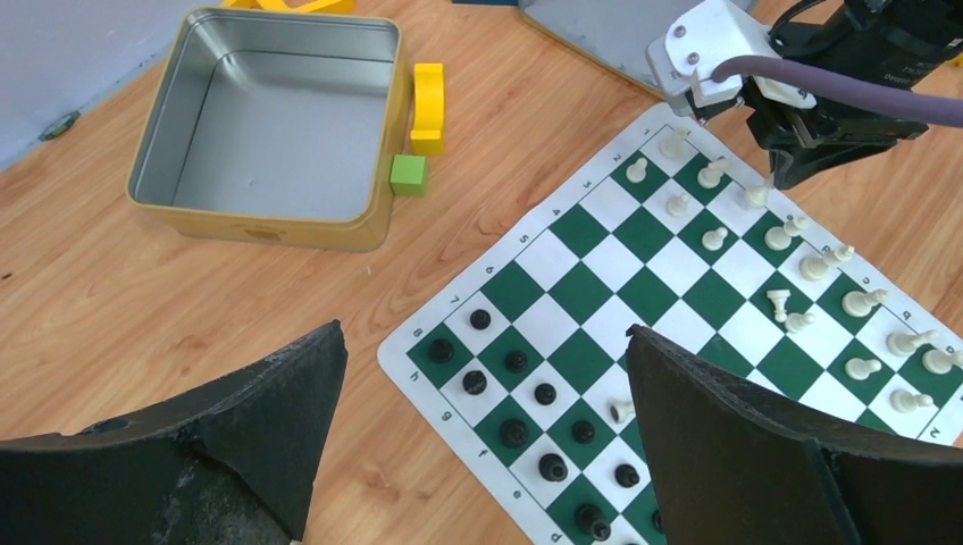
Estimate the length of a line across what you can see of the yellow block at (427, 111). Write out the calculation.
True span: about 8.0 cm
Endpoints: (426, 155), (429, 64)
Span in the image = sqrt((429 - 426)^2 + (155 - 64)^2) = 91 px
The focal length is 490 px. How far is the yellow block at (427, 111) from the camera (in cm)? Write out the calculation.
Depth = focal length * true span / span in the image = 490 * 8.0 / 91 = 43.1 cm
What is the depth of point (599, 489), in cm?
34.1
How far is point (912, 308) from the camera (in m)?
0.377
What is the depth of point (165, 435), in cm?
6.7
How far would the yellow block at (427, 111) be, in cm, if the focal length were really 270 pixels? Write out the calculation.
Depth = focal length * true span / span in the image = 270 * 8.0 / 91 = 23.7 cm
